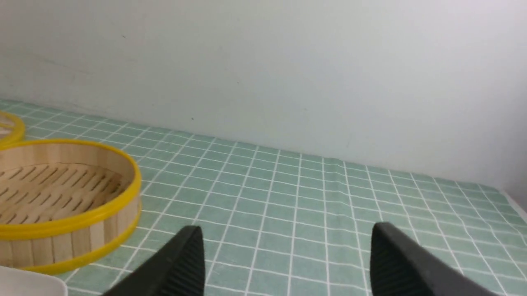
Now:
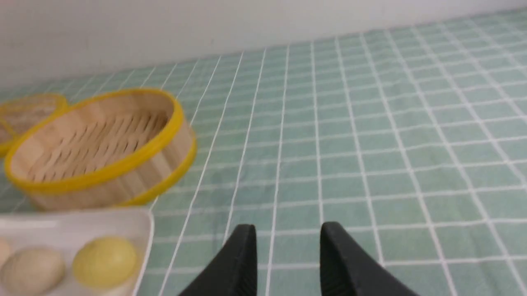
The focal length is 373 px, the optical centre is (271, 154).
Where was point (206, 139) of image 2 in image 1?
[150, 216]
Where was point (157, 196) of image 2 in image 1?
[78, 268]
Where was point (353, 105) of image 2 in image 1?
[298, 227]
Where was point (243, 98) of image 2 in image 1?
[201, 185]
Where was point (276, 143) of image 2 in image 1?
[216, 241]
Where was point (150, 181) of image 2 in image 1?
[79, 250]
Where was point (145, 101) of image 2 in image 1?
[105, 160]
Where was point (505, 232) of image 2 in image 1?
out of view
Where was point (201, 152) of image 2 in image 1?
[140, 229]
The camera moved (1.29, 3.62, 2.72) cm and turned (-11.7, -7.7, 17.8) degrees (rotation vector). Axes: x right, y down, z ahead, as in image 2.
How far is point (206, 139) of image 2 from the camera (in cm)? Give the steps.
Match in image 1: (150, 216)
Lens distortion: small
Without the rotation = (150, 216) rotated by (11.7, 7.7, -17.8) degrees = (216, 164)
Parallax in y = 164 - 139 = 25 px
Pixels from centre = 164 - 154 = 10 px
Depth = (focal length * move down - pixels from centre * move ahead) / parallax = (373 * 3.62 - 10 * 2.72) / 25 = (1350.26 - 27.2) / 25 = 1323.06 / 25 = 52.9 cm
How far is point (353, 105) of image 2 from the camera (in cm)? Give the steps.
Match in image 1: (298, 227)
Lens distortion: small
Without the rotation = (298, 227) rotated by (11.7, 7.7, -17.8) degrees = (357, 132)
Parallax in y = 132 - 105 = 27 px
Pixels from centre = 132 - 154 = -22 px
Depth = (focal length * move down - pixels from centre * move ahead) / parallax = (373 * 3.62 - (-22) * 2.72) / 27 = (1350.26 - (-59.84)) / 27 = 1410.1 / 27 = 52.2 cm
